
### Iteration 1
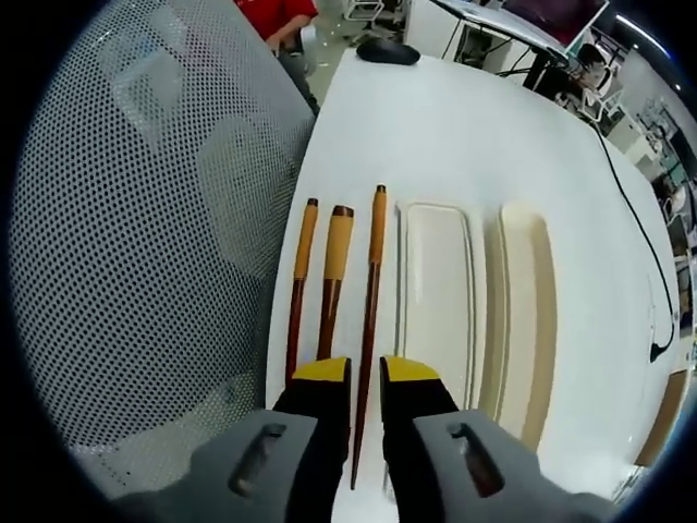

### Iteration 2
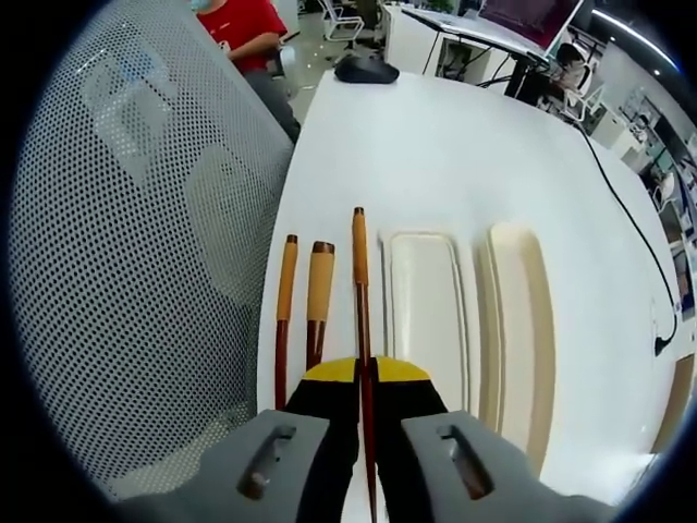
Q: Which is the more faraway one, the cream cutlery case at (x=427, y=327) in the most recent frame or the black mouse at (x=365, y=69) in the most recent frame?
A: Of the pair the cream cutlery case at (x=427, y=327) in the most recent frame and the black mouse at (x=365, y=69) in the most recent frame, the one farther out is the black mouse.
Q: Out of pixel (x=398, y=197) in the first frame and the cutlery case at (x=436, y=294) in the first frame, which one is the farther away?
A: Of pixel (x=398, y=197) in the first frame and the cutlery case at (x=436, y=294) in the first frame, the one with the larger depth is pixel (x=398, y=197) in the first frame.
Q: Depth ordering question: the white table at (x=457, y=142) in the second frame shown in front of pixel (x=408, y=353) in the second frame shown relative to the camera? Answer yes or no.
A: no
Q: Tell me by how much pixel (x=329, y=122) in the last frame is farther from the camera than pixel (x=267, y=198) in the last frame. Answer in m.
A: Pixel (x=329, y=122) in the last frame sits deeper in the scene than pixel (x=267, y=198) in the last frame, by 0.047 m.
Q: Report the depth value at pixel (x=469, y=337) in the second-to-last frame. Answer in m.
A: From where the picture was taken, pixel (x=469, y=337) in the second-to-last frame is about 0.141 m away.
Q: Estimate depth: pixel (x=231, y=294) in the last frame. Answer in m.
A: Pixel (x=231, y=294) in the last frame lies at roughly 0.146 m from the camera.
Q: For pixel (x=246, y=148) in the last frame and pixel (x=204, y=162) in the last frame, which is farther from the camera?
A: Of pixel (x=246, y=148) in the last frame and pixel (x=204, y=162) in the last frame, the more distant from the viewpoint is pixel (x=246, y=148) in the last frame.
